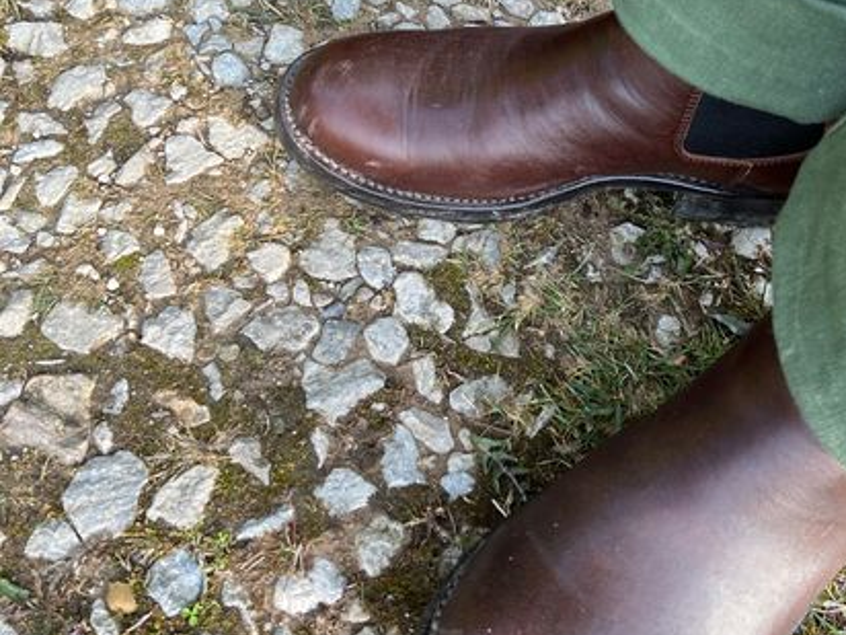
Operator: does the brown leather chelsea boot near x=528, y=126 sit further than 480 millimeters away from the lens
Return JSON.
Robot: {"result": true}
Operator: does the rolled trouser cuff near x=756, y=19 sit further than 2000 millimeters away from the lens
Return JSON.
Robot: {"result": false}
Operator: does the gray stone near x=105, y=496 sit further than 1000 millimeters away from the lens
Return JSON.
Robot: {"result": false}
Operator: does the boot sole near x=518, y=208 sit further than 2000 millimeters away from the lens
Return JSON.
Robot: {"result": false}
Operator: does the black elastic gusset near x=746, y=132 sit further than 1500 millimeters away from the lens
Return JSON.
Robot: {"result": false}
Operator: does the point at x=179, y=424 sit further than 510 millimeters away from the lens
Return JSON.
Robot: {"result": true}
